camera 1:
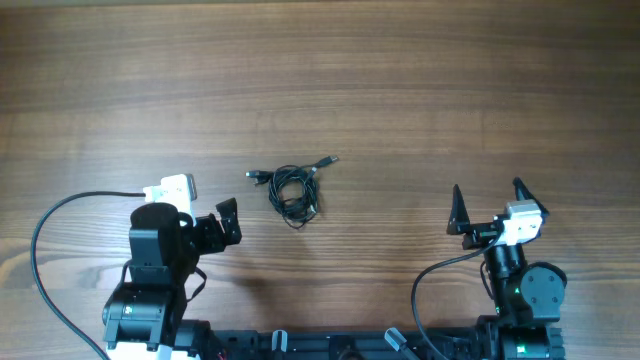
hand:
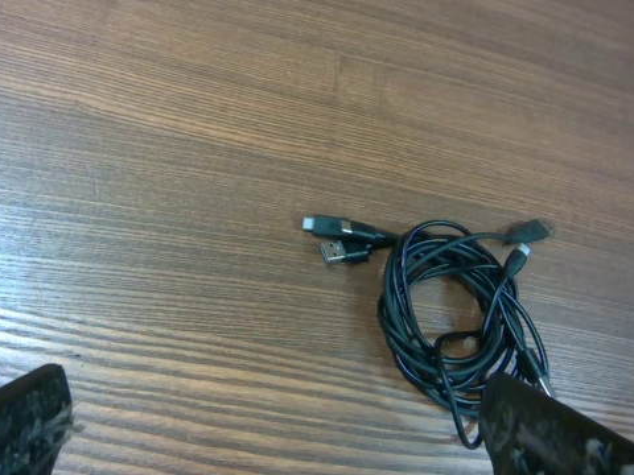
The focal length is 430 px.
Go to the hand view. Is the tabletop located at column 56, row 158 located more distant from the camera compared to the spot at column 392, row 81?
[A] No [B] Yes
[A] No
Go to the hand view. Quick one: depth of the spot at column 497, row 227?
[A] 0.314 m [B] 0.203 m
[A] 0.314 m
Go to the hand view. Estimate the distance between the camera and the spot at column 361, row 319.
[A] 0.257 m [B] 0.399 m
[A] 0.257 m
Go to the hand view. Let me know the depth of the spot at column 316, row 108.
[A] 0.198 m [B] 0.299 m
[B] 0.299 m
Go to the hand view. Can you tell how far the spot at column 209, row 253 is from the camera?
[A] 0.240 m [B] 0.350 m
[A] 0.240 m
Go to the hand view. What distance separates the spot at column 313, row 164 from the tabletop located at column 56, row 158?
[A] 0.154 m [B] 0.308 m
[A] 0.154 m
